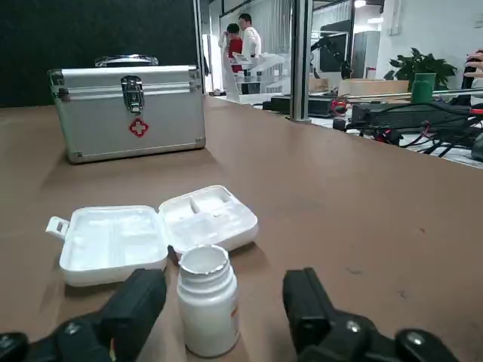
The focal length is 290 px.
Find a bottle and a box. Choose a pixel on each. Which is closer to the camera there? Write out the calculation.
Bottle: at (206, 301), depth ≈ 14.7 cm
Box: at (158, 233), depth ≈ 26.1 cm
Compare the depths: 14.7 < 26.1
Closer to the camera: bottle
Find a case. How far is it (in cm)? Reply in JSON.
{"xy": [129, 109], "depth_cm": 50.7}
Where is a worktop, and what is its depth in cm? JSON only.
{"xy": [339, 195], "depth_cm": 35.8}
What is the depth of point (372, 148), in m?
0.559
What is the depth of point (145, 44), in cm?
163.1
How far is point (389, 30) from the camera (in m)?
4.271
